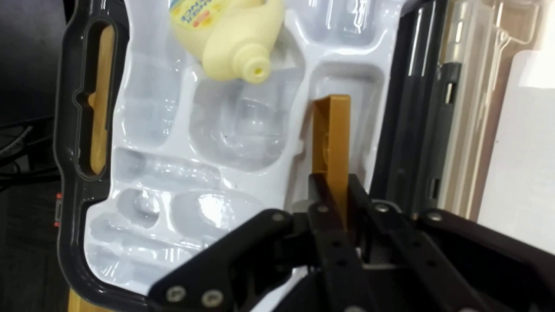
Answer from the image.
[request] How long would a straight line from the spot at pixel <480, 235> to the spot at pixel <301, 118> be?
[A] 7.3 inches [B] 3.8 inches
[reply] B
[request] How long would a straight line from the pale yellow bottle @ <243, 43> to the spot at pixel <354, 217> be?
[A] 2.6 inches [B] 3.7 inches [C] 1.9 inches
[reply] B
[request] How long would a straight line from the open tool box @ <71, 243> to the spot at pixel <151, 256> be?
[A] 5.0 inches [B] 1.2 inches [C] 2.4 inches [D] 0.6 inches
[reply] C
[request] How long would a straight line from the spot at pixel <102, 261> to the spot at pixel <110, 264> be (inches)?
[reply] 0.2 inches.
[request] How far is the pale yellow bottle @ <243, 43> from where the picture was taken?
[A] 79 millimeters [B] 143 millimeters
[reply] B
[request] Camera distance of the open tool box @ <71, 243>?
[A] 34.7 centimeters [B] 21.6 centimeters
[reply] B
